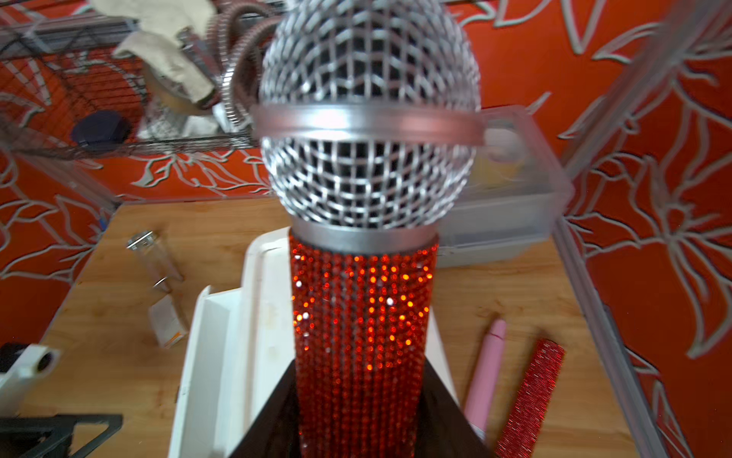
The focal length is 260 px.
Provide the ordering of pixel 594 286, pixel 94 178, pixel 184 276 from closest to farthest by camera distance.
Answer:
pixel 594 286, pixel 184 276, pixel 94 178

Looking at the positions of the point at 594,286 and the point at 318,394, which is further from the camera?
the point at 594,286

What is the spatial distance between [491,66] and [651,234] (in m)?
0.365

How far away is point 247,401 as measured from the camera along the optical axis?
239 millimetres

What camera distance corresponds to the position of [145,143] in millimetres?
379

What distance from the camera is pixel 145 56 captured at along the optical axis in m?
0.309

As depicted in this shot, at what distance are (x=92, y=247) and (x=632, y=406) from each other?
121.3 centimetres

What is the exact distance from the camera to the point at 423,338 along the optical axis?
2.65 inches

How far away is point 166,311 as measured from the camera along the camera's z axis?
0.541 m

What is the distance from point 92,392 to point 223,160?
49.5cm

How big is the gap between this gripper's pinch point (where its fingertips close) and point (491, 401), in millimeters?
423

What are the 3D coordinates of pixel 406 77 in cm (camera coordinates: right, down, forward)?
(0.9, -2.7, 5.0)

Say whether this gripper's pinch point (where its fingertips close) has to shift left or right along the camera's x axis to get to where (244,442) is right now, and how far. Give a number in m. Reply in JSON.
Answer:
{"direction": "left", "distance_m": 0.025}

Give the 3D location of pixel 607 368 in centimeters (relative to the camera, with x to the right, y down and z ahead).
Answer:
(41.1, 22.5, 42.5)

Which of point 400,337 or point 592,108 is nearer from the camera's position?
point 400,337

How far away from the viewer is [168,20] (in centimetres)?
32.4

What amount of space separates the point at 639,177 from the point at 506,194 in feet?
0.900

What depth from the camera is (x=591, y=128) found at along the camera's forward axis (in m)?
0.502

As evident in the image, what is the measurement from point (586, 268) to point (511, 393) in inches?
12.57

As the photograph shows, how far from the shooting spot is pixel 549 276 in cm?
50.5

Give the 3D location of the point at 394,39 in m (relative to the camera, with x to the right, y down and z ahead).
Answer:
(0.006, -0.033, 0.049)

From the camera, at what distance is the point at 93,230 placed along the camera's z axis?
687 mm

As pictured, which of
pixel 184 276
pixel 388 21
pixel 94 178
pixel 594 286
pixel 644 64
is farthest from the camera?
pixel 94 178

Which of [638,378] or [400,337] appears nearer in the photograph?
[400,337]

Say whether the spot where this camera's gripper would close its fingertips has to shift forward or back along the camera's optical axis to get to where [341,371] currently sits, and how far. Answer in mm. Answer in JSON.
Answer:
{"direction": "back", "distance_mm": 32}

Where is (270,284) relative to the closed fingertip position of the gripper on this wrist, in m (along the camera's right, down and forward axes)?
(-0.105, 0.015, 0.203)

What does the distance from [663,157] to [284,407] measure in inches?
23.83
